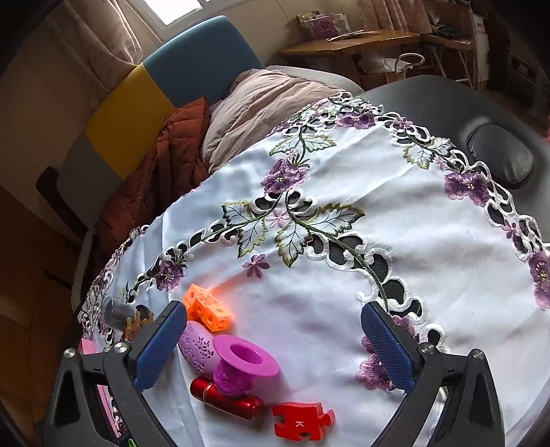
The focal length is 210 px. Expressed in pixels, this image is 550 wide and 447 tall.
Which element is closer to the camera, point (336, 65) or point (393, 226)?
point (393, 226)

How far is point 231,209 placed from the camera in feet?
0.907

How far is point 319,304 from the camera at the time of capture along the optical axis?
0.172m

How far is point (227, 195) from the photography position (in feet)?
0.975

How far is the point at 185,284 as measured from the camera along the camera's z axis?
0.822 ft

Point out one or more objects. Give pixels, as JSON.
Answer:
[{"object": "magenta toy", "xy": [246, 360]}]

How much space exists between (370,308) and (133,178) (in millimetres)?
822

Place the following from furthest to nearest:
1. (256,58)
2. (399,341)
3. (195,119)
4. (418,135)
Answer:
(256,58) > (195,119) > (418,135) > (399,341)

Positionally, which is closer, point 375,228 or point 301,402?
point 301,402

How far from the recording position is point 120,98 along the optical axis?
1.713 ft

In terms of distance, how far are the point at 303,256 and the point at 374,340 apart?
0.120 m

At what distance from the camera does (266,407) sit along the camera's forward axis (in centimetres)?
14.1

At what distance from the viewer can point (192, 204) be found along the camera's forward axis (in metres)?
0.328

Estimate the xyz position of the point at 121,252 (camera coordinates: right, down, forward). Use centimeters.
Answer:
(-34.0, 2.8, 38.4)

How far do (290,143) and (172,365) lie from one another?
13.42 inches

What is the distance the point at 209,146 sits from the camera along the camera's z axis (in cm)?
48.4

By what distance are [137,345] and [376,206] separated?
21.5 centimetres

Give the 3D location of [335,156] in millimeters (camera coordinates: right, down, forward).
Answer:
(78, -106, 246)
